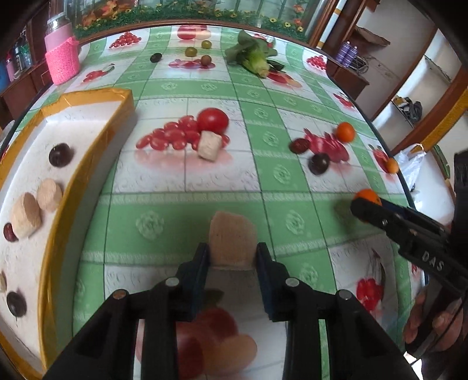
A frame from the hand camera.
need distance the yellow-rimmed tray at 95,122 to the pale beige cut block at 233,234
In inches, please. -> ~8.2 in
